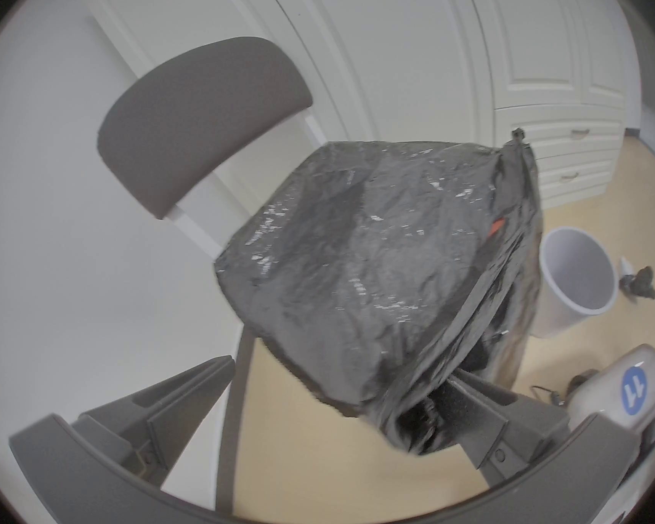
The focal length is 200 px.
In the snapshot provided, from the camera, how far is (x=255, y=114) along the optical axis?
280mm

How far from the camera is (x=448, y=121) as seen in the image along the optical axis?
0.387 meters

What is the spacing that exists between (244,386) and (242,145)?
2.664ft

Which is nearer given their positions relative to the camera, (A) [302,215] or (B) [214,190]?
(A) [302,215]

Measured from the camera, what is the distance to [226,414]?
54.8 cm

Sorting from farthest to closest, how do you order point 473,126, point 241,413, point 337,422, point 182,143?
point 241,413, point 337,422, point 473,126, point 182,143

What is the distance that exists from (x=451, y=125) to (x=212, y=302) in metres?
0.926

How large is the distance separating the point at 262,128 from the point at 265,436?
88.8 centimetres

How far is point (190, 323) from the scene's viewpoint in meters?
0.544

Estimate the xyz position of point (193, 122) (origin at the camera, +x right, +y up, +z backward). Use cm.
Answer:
(-19.9, 20.9, -21.8)

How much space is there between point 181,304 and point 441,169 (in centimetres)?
73.5

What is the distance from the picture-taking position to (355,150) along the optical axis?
34.1 cm

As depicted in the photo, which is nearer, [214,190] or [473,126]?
[473,126]

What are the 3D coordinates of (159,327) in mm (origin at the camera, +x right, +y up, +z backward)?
(-485, -191, -444)

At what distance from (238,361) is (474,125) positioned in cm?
109.5

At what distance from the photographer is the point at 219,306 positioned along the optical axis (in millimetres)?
671

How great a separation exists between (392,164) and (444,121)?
1.011 ft

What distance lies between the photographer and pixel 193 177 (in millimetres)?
247

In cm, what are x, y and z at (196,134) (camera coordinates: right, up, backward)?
(-19.5, 19.1, -22.8)

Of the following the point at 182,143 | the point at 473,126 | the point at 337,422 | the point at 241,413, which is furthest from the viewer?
the point at 241,413

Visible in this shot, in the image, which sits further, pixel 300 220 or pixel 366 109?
pixel 366 109

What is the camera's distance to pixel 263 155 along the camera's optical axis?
0.487 meters

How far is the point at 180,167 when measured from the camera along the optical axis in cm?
22.7
